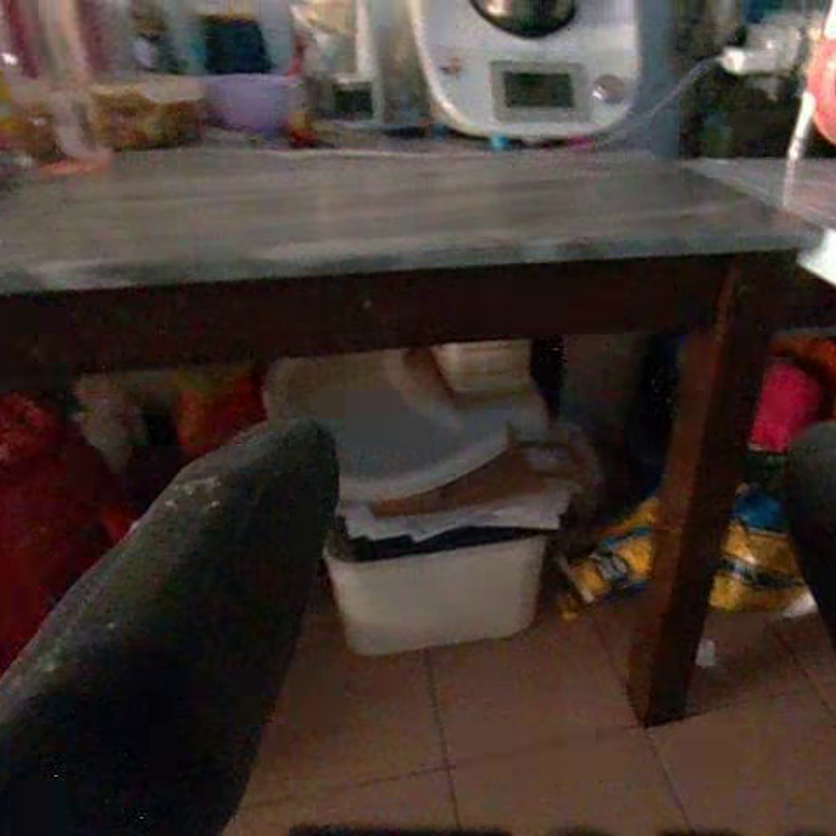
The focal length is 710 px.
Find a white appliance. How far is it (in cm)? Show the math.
Location: (568, 82)
Edge pixels: (424, 69), (640, 69)
Span in pixels = 640 - 424 = 216 px
Actual span ≈ 27.1 cm
Distance = focal length · actual span / span in pixels = 710 · 27.1 / 216 = 89.1 cm
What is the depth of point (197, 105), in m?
0.82
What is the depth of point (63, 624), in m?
0.06
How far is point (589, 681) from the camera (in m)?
1.04
